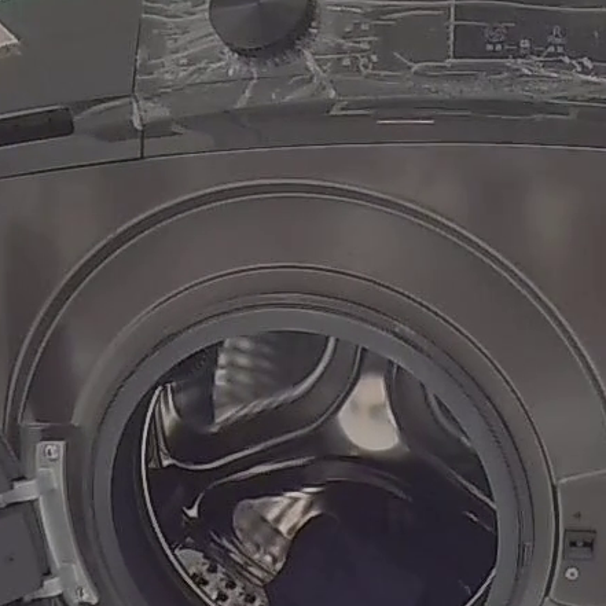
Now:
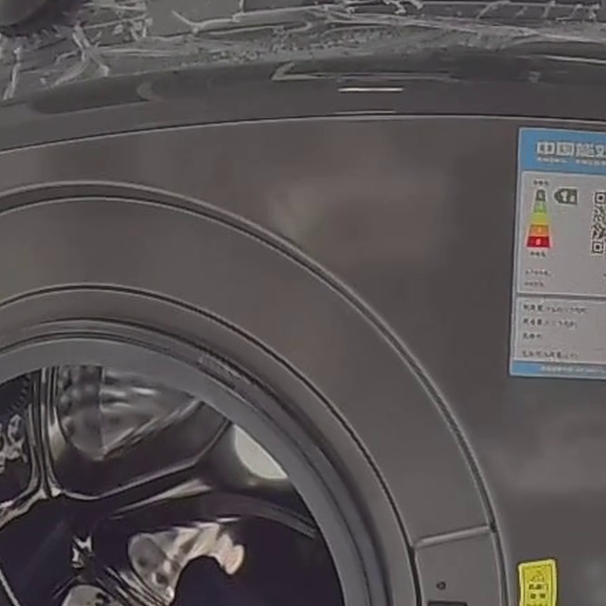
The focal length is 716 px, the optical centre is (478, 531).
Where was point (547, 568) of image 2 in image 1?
out of view
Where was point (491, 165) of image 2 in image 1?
out of view
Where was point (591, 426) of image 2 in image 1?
out of view
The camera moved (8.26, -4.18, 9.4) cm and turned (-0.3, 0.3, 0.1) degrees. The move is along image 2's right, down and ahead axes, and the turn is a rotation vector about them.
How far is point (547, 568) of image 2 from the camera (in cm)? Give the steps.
Match in image 1: out of view, so can't triangulate
Depth by eye ≈ 36.5 cm
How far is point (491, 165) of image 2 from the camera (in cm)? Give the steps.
Match in image 1: out of view, so can't triangulate
Depth by eye ≈ 28.7 cm
